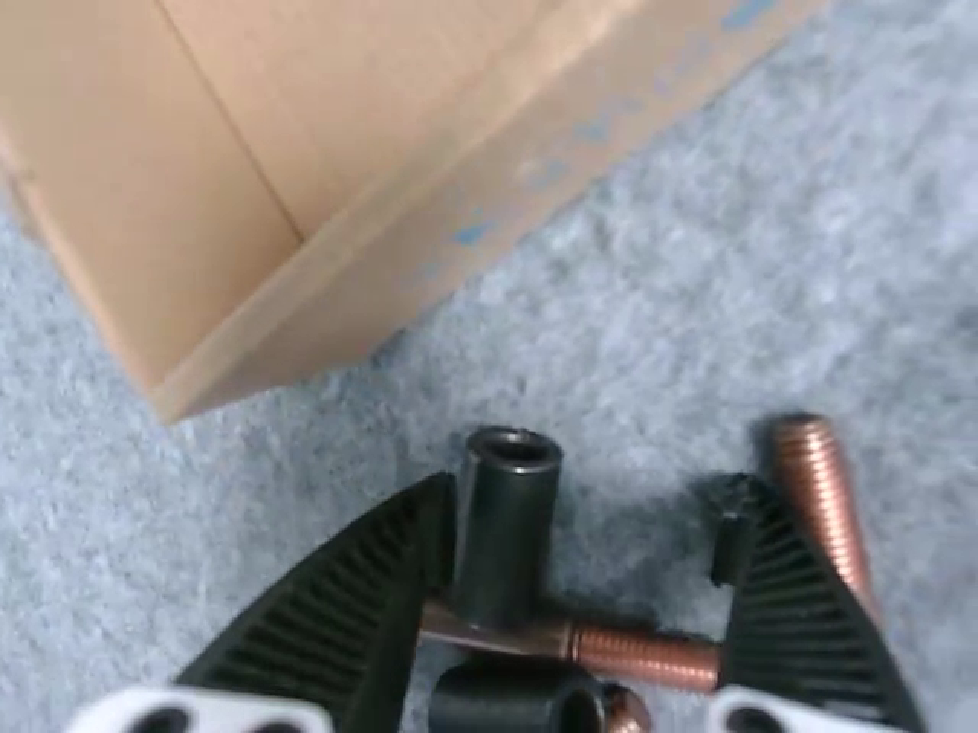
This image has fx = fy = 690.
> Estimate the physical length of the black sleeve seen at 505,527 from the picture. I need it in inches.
1.4 inches
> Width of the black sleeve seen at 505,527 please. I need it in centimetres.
1.6 centimetres
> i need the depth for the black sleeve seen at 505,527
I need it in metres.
0.119 metres
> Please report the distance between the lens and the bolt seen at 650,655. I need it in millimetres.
122 millimetres
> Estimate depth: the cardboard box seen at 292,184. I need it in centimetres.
13.4 centimetres
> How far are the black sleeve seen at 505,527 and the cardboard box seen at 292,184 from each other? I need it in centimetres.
7.7 centimetres
